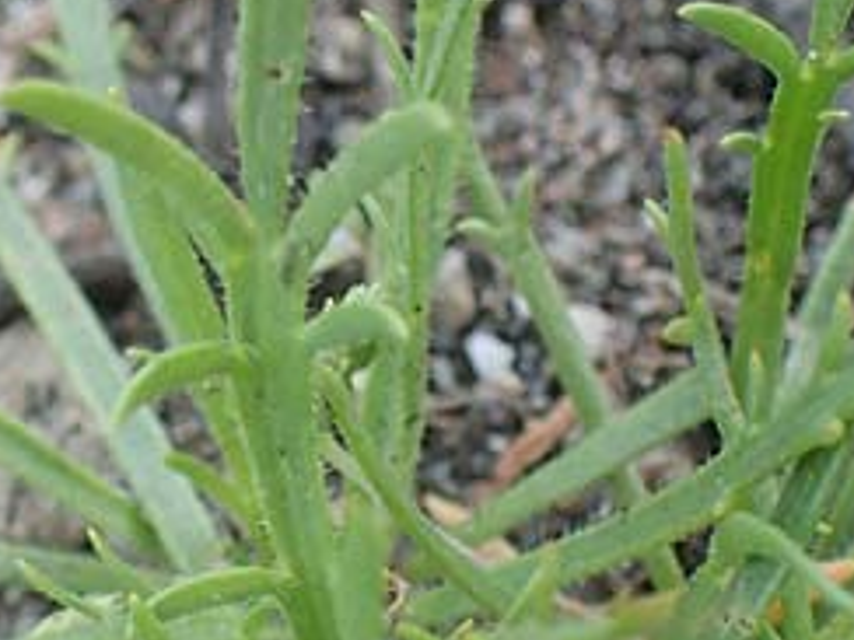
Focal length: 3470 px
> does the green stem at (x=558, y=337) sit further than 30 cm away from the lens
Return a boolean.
false
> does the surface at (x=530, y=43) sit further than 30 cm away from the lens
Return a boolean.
false
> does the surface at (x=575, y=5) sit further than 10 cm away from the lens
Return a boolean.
true
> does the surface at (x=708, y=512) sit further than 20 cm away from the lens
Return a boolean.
false
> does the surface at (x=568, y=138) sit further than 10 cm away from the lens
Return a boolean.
true
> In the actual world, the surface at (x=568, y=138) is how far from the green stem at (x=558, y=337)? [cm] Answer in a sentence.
The real-world distance between the surface at (x=568, y=138) and the green stem at (x=558, y=337) is approximately 2.8 cm.
